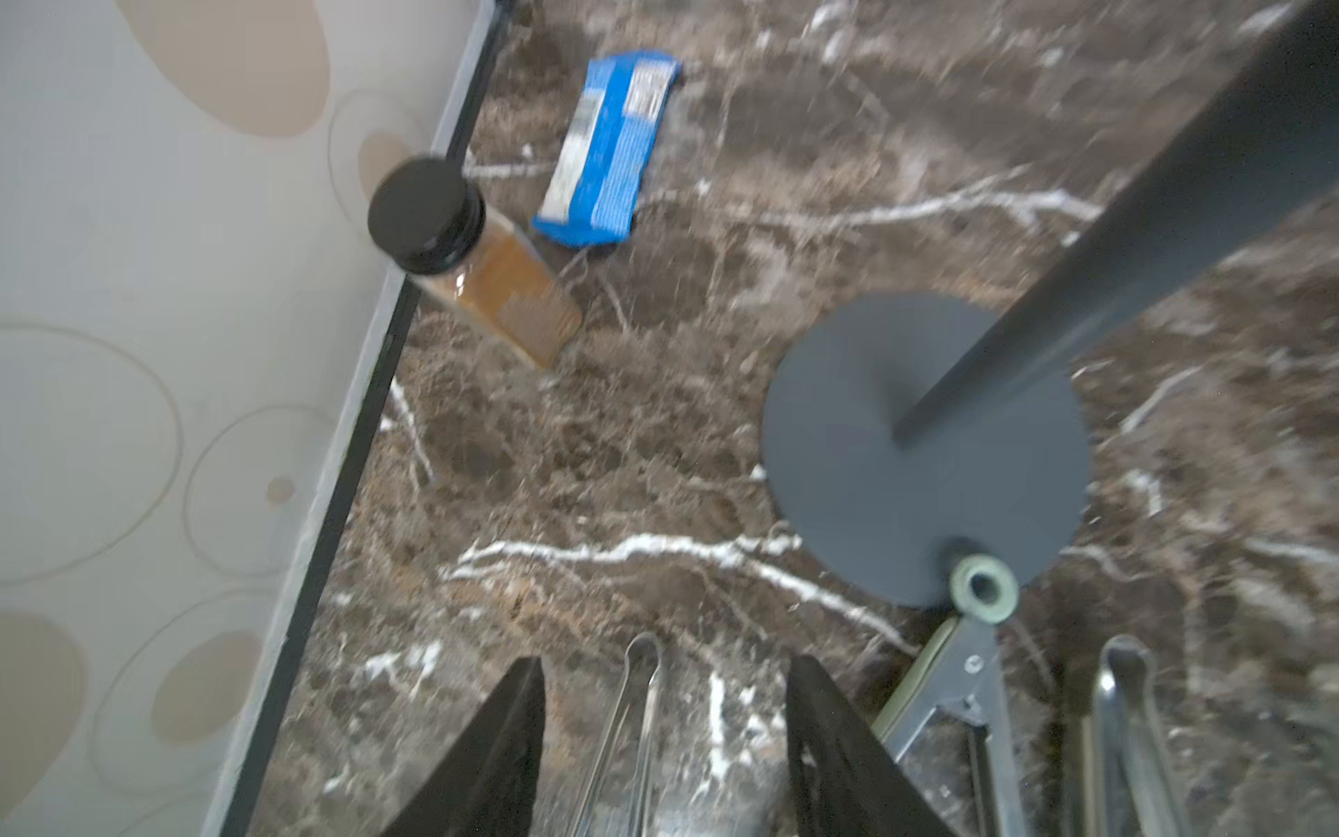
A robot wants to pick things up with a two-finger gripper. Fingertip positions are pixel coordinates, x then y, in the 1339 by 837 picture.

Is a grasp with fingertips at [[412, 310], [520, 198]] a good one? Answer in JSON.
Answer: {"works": true}

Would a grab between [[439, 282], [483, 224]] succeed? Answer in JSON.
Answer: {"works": false, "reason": "too_narrow"}

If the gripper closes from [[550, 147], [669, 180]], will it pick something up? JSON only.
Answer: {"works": true}

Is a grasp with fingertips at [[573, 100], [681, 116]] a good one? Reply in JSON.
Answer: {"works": true}

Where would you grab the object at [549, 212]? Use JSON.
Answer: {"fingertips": [[559, 143], [669, 153]]}

